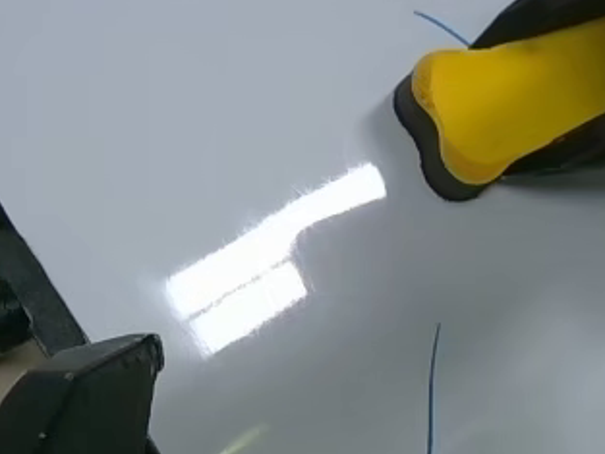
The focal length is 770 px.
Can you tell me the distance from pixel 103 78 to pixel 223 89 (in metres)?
0.027

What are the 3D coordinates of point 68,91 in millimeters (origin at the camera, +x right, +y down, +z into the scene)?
(-51, -29, 172)

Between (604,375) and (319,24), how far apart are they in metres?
0.120

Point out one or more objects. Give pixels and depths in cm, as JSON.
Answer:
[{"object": "thin stroke", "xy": [428, 406], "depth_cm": 17.8}, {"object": "eraser", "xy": [524, 84], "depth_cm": 19.9}]

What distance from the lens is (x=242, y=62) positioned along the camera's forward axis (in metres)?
0.191

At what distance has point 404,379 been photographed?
0.178 m

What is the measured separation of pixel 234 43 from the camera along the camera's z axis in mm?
191

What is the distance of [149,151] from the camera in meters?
0.174

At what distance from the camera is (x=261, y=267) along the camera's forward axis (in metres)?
0.175

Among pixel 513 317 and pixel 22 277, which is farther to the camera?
pixel 513 317

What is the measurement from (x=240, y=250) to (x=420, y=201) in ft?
0.165

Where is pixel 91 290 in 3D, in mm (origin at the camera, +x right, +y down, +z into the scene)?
(-43, 13, 159)

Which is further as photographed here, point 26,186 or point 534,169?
point 534,169

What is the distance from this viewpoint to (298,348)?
17.2 cm

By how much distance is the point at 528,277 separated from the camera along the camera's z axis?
0.200 m

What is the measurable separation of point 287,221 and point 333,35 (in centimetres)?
5.4

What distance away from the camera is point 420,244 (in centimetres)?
19.2

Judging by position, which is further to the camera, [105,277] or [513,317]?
[513,317]
